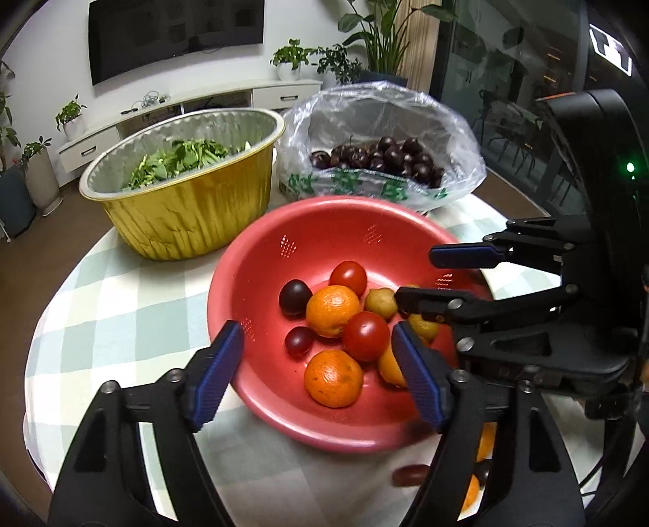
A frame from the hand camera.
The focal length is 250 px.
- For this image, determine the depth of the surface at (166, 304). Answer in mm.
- Approximately 197 millimetres
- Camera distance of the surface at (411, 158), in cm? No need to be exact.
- Approximately 34 centimetres
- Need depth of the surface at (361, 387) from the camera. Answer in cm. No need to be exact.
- Approximately 14 centimetres
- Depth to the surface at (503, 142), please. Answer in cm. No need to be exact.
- Approximately 173 centimetres
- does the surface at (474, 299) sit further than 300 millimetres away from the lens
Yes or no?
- No
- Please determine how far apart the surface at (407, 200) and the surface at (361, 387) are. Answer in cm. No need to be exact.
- Approximately 19 centimetres
